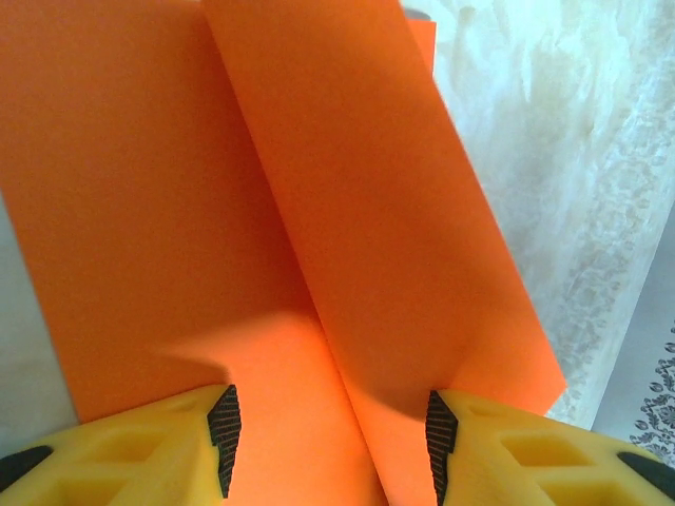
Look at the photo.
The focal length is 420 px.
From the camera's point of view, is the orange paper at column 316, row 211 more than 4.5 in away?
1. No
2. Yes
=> 1.
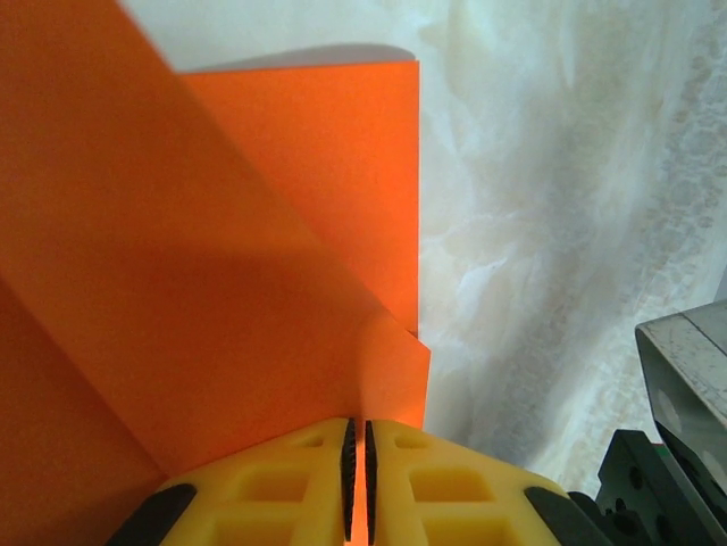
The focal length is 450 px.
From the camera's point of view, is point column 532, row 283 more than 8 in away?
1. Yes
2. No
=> 2.
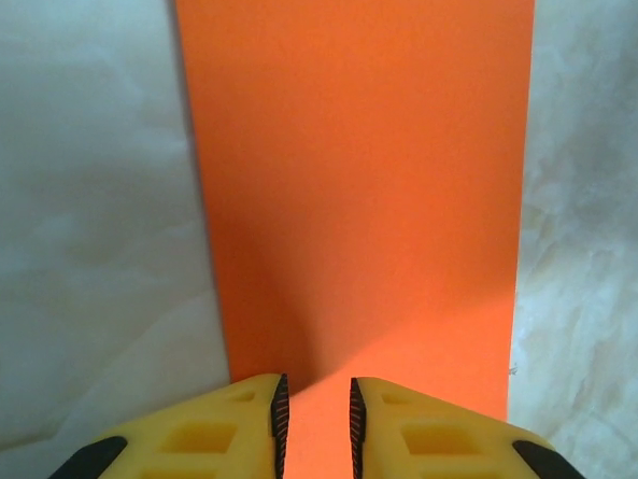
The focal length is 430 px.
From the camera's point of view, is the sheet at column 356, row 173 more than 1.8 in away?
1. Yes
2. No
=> 1.
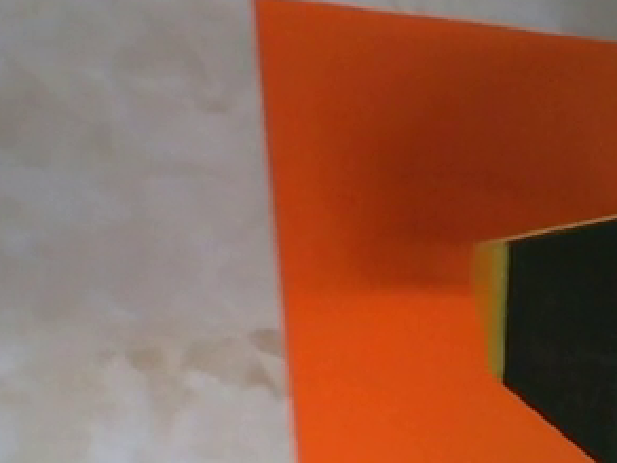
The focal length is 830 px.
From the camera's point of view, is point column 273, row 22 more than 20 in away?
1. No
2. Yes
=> 1.
